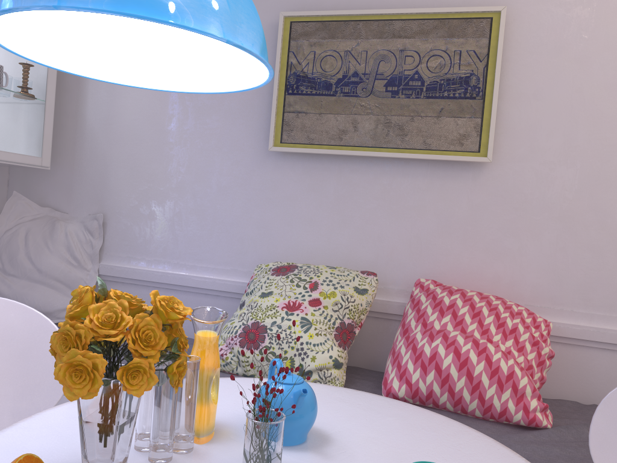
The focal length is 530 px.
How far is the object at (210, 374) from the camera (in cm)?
116.3
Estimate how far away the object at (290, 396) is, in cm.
118.4
